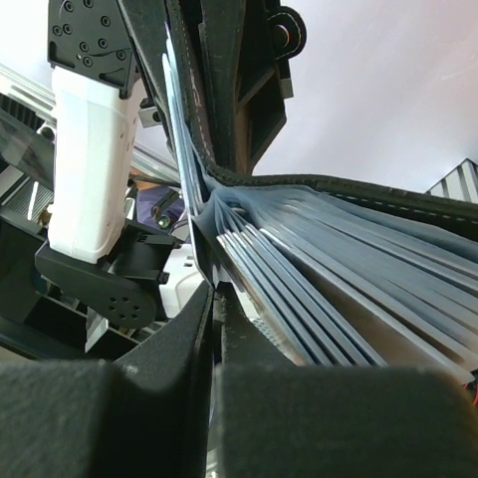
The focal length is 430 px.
- Work out how far the card holder near <454, 225> is from the camera's viewpoint.
- 9.3 cm
- Measure the sideways offset of the card holder near <454, 225> from the jaws.
- right by 5.4 cm
